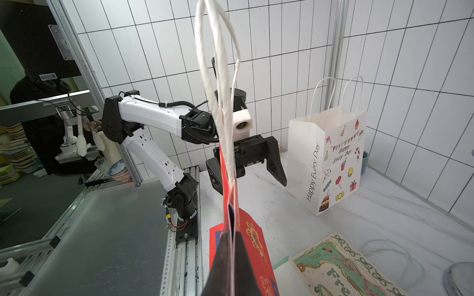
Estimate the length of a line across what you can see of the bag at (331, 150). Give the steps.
Physical size ≈ 23.3 cm
Edges: (288, 149), (362, 152)
Apparent size = √((362 - 288)² + (152 - 149)²) = 74 px
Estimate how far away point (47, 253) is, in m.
0.55
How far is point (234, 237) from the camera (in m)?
0.09
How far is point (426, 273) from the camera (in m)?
0.36
